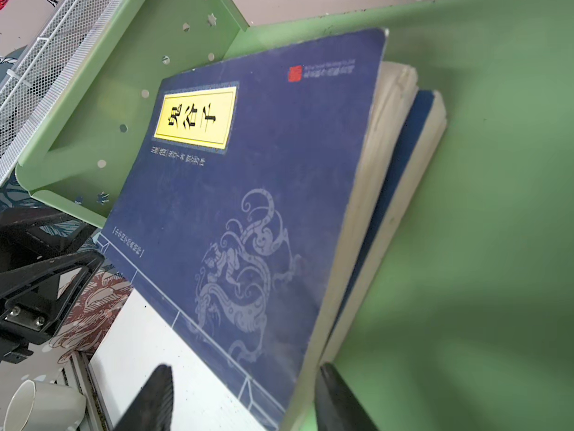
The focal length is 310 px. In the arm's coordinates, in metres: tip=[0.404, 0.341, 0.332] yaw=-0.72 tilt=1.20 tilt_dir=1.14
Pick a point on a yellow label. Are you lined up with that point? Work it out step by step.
Yellow label: pixel (197, 114)
Where the gripper would land if it went straight down: (274, 386)
Gap right in the picture ~ -0.031 m
Gap up in the picture ~ 0.135 m
Picture right, in the arm's axes = (cos(yaw), sin(yaw)) = (cos(-0.72), sin(-0.72)) = (0.752, -0.659)
Picture up, in the arm's axes = (-sin(yaw), cos(yaw)) = (0.659, 0.752)
Move = gap right * picture right + gap up * picture up = -0.031 * (0.752, -0.659) + 0.135 * (0.659, 0.752) = (0.066, 0.122) m
New position = tip + move = (0.404, 0.341) + (0.066, 0.122) = (0.470, 0.463) m
Distance to move = sqrt(0.066**2 + 0.122**2) = 0.139 m
Lined up (within 0.02 m)? 0.139 >= 0.02, so no
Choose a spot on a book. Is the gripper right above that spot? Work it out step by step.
Book: pixel (234, 232)
Where the gripper would land if it went straight down: (274, 386)
Gap right in the picture ~ -0.011 m
Gap up in the picture ~ 0.058 m
Picture right, in the arm's axes = (cos(yaw), sin(yaw)) = (cos(-0.72), sin(-0.72)) = (0.752, -0.659)
Picture up, in the arm's axes = (-sin(yaw), cos(yaw)) = (0.659, 0.752)
Move = gap right * picture right + gap up * picture up = -0.011 * (0.752, -0.659) + 0.058 * (0.659, 0.752) = (0.030, 0.051) m
New position = tip + move = (0.404, 0.341) + (0.030, 0.051) = (0.434, 0.392) m
Distance to move = sqrt(0.030**2 + 0.051**2) = 0.059 m
Lined up (within 0.02 m)? 0.059 >= 0.02, so no
